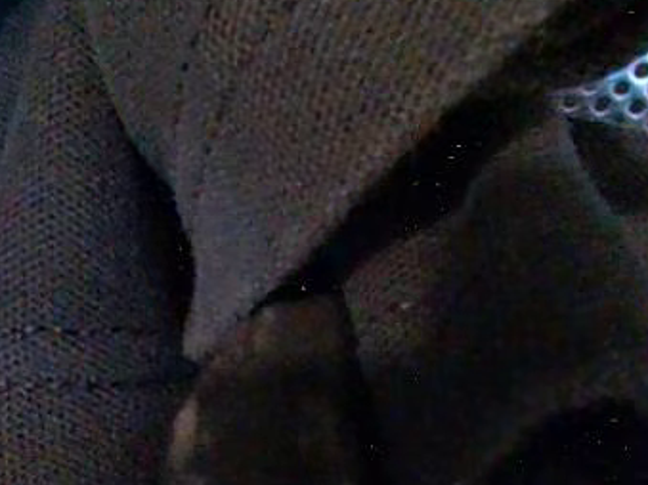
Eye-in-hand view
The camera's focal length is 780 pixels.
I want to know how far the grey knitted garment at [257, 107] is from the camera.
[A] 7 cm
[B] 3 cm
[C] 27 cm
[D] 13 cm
A
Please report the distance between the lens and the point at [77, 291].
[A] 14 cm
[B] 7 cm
B
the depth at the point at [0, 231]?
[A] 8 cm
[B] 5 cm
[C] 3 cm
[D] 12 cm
A
